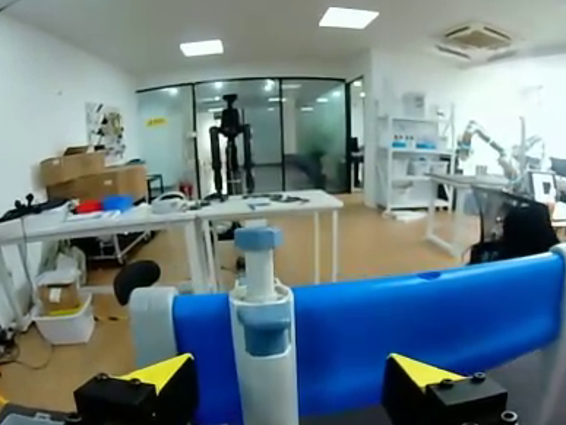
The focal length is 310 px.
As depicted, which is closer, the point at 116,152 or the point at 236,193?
the point at 236,193

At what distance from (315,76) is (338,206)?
14.655 feet

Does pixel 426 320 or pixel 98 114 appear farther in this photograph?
pixel 98 114

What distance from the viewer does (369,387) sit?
13.7 cm

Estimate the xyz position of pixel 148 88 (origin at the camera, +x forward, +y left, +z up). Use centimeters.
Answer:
(517.1, 252.6, 240.6)

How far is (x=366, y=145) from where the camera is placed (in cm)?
474.9

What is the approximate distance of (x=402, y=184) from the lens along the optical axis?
4.30 m

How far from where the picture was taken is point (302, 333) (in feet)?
0.44

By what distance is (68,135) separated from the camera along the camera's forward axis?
2920mm

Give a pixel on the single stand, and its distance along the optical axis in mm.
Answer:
(420, 317), 141 mm

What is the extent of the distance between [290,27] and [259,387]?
4216 mm

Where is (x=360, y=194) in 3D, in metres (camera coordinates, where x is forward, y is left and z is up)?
(5.690, -1.443, 0.341)

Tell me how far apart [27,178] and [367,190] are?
181.07 inches

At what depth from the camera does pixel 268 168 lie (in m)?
5.77

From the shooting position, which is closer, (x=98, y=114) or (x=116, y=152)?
(x=98, y=114)

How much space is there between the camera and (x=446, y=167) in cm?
437.7

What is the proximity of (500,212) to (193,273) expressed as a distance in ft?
5.15

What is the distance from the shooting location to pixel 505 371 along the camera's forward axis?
1.166ft
